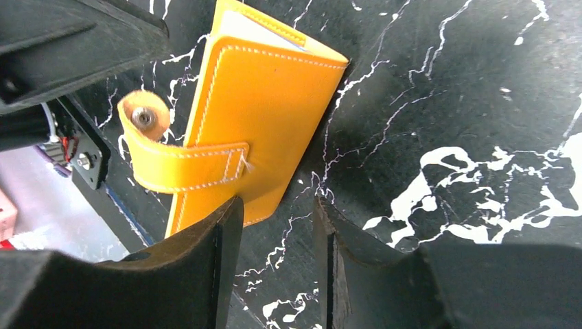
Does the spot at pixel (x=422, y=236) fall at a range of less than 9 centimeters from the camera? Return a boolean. False
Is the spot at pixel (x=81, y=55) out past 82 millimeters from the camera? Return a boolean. True
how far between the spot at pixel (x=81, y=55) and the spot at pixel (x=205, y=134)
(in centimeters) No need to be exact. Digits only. 8
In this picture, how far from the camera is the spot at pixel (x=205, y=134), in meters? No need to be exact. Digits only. 0.12
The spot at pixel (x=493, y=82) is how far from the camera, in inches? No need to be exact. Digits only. 5
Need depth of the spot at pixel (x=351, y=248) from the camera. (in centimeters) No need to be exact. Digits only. 8
